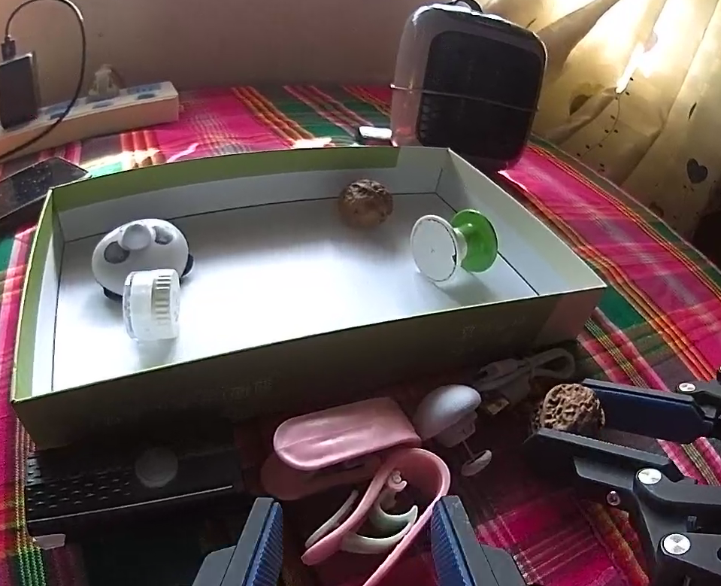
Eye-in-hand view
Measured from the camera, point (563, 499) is 14.6 centimetres away.
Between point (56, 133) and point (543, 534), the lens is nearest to point (543, 534).
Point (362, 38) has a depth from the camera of 54.8 centimetres.
